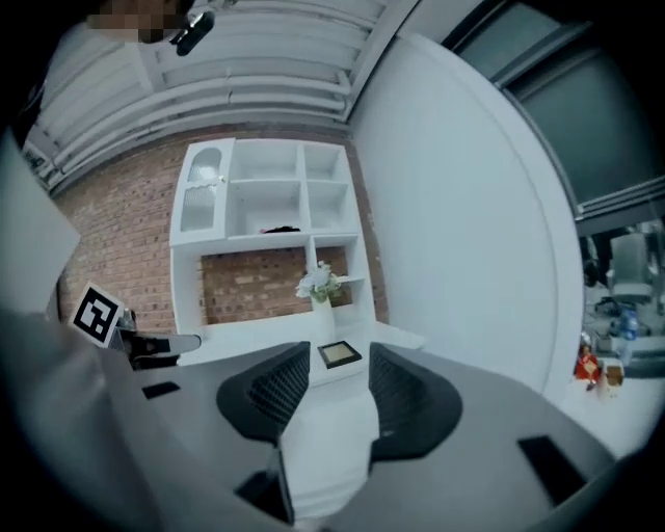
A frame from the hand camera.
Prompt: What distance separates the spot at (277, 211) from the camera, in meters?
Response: 0.968 meters

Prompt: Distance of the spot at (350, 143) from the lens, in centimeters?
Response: 134.8 centimeters

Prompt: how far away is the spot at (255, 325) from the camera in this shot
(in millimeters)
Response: 827 millimeters

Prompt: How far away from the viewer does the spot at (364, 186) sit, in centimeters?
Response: 129.4 centimeters

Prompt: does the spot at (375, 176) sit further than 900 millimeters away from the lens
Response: yep

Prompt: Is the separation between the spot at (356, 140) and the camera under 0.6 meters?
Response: nope

